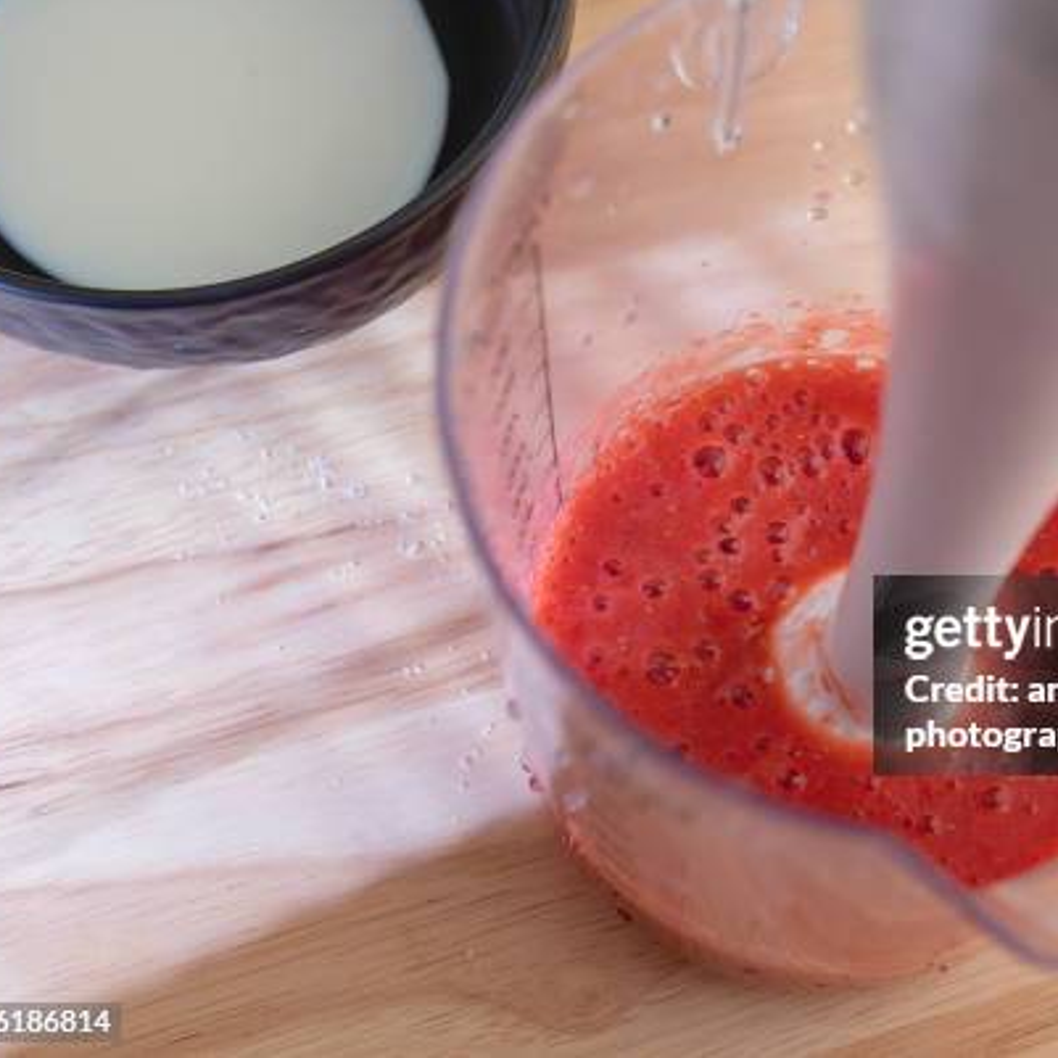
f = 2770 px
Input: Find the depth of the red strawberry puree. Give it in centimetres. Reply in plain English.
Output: About 40.6 cm from the camera.
